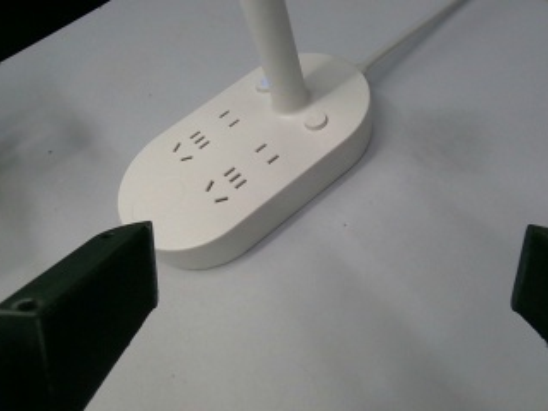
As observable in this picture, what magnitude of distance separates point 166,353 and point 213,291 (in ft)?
0.136

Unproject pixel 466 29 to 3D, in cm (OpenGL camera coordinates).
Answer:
(15.0, 13.6, -27.8)

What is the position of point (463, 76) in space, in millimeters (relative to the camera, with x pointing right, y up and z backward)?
(135, 92, -257)

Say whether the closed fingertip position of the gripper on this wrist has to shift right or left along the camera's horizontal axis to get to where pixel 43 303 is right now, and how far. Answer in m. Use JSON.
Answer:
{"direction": "left", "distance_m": 0.052}

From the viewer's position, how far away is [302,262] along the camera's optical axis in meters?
0.218

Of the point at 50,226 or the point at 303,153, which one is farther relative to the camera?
the point at 50,226

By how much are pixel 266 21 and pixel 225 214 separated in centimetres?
10.3

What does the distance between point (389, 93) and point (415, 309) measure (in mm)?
157

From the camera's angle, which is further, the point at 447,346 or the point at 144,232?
the point at 447,346

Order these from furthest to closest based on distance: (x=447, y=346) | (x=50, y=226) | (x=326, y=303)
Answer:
(x=50, y=226) > (x=326, y=303) > (x=447, y=346)

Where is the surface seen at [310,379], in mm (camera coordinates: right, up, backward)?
(19, -87, -185)

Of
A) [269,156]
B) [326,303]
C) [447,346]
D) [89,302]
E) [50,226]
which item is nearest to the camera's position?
[89,302]

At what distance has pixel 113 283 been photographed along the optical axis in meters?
0.077

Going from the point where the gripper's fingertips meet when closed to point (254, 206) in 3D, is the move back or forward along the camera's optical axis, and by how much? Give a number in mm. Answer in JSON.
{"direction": "forward", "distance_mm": 98}

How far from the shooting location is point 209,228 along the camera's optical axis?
0.687ft

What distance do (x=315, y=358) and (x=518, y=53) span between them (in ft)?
0.820

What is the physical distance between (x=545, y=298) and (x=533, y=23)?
27.7cm

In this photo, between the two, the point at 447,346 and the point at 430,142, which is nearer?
the point at 447,346

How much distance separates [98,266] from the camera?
0.073 m

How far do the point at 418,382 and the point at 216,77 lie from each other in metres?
0.275

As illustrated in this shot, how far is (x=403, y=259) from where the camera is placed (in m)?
0.203

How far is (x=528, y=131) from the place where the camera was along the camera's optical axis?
0.727 feet

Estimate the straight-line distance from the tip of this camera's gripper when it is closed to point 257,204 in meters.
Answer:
0.101

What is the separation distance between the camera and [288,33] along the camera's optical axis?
0.197 meters

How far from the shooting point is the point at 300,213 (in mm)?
235

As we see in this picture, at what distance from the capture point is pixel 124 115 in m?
0.331

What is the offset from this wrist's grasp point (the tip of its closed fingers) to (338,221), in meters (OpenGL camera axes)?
(0.024, -0.003, -0.114)
